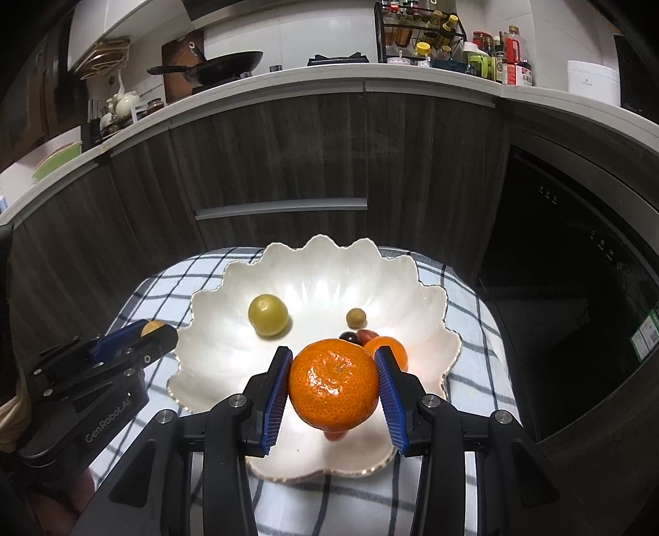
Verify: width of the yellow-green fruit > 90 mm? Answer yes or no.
no
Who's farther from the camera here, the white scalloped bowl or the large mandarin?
the white scalloped bowl
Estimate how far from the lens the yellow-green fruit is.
274 mm
